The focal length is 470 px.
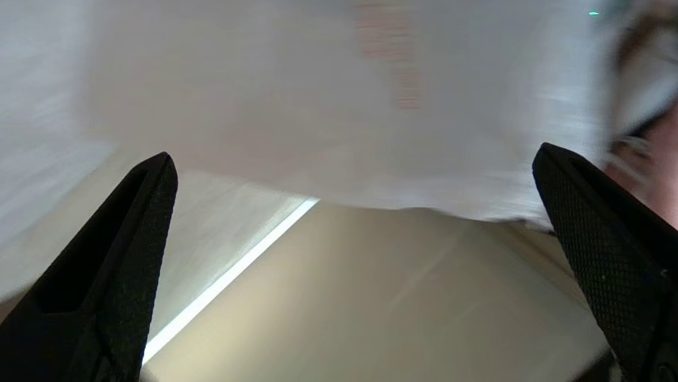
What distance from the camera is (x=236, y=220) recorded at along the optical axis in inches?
28.22

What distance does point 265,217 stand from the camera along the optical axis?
804 millimetres

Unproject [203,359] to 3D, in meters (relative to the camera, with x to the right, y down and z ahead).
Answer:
(-0.233, 0.287, 0.782)

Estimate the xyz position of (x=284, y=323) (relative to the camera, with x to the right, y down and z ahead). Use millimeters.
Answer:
(-101, 240, 841)

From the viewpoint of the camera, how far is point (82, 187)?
42.3cm

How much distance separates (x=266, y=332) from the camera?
2.678 ft

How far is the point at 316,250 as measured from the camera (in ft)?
2.958

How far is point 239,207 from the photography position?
2.300 ft

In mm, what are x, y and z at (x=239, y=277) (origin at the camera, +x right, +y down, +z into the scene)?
(-186, 160, 851)

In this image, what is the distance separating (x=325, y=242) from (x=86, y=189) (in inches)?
21.18

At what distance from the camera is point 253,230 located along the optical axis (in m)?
0.800

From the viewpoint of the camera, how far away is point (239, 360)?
792 mm

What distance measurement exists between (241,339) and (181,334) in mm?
103

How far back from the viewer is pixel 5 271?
420 mm
